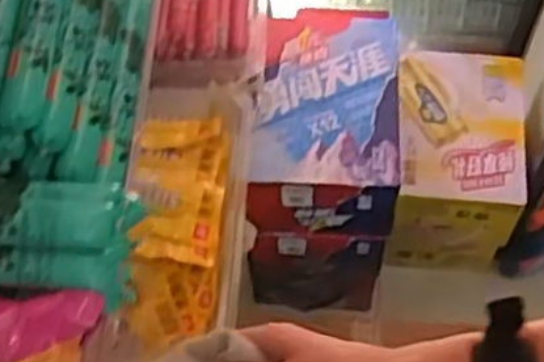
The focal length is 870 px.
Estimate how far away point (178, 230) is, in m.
0.75
